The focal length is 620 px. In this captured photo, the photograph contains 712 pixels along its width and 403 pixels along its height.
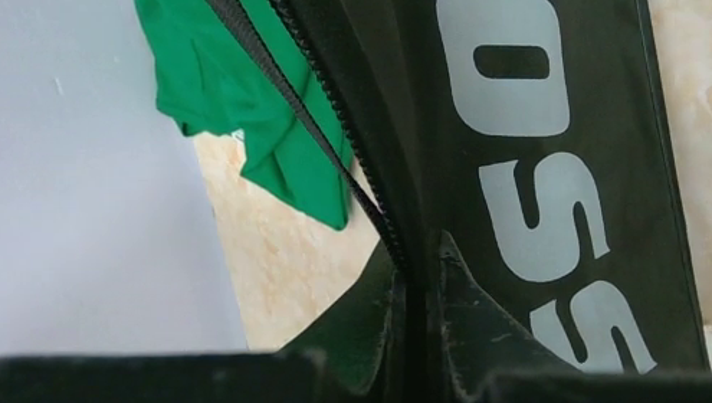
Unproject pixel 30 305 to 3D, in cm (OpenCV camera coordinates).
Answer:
(-27.2, 8.7, 55.8)

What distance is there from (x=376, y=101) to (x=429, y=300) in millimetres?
33

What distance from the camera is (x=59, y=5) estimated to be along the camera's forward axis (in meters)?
0.515

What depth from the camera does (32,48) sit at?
0.511 meters

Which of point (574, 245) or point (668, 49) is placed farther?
point (668, 49)

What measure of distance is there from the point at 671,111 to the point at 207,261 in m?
0.510

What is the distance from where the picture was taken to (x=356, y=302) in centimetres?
10.0

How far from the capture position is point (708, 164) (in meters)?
0.249

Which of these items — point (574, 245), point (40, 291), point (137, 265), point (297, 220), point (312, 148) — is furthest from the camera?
point (137, 265)

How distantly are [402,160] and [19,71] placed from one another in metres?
0.497

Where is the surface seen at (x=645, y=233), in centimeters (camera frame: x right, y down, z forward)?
(12.1, 1.4, 25.1)

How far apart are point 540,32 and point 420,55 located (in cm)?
7.2

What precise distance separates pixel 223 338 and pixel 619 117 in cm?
55.0

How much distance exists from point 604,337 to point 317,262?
32.0 cm

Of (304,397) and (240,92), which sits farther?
(240,92)

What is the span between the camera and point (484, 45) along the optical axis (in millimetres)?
177

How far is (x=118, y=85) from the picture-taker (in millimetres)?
562

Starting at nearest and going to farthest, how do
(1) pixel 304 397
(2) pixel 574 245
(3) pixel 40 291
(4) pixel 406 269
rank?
(1) pixel 304 397 → (4) pixel 406 269 → (2) pixel 574 245 → (3) pixel 40 291

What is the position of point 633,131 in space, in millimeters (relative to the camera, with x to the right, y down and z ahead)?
(116, -29, 248)

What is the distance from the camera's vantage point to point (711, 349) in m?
0.274

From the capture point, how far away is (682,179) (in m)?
0.260

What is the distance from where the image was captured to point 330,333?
0.288ft

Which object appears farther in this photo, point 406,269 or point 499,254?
point 499,254
